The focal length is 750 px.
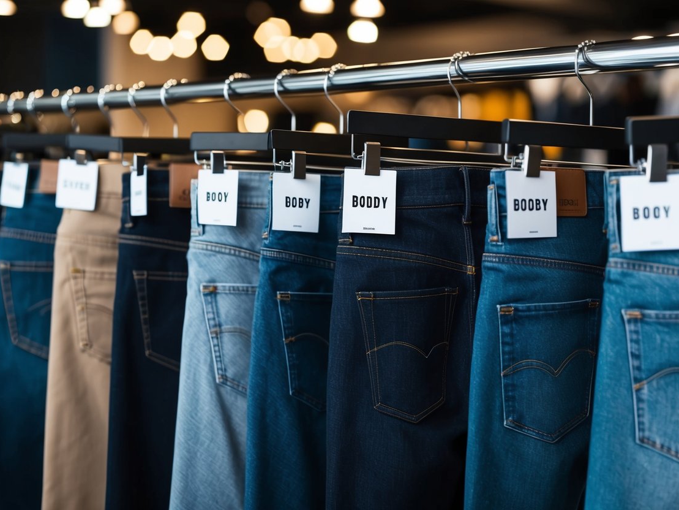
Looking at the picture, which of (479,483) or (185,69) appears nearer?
(479,483)

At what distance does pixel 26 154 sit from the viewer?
2059 millimetres

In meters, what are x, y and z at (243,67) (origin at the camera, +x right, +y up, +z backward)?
(-0.76, 1.50, -5.99)

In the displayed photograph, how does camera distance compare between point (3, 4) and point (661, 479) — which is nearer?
point (661, 479)

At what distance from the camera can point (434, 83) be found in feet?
4.20

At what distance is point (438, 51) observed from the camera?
536cm

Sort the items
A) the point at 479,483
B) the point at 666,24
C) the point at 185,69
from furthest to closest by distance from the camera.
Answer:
the point at 185,69, the point at 666,24, the point at 479,483

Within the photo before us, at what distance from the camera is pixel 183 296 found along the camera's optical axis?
5.04 feet

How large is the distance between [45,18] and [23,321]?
4.51 meters

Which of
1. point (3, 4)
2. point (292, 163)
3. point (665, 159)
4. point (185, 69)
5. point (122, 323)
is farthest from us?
point (185, 69)

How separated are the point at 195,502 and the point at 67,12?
16.1ft

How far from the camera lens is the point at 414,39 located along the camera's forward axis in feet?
17.8

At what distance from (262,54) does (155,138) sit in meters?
4.49

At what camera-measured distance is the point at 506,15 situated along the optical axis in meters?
4.97

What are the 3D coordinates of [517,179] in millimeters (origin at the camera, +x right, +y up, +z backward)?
(247, 105, -1038)

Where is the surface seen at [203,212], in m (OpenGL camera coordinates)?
(-0.24, 0.08, -1.34)

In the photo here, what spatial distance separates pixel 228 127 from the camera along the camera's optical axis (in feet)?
20.9

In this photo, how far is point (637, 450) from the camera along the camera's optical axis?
0.91 metres

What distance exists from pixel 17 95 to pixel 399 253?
1577 millimetres

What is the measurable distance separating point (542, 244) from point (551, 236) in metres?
0.02

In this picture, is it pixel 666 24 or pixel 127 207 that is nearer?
pixel 127 207

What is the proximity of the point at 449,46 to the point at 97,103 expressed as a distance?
383cm

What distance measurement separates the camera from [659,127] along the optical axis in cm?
88
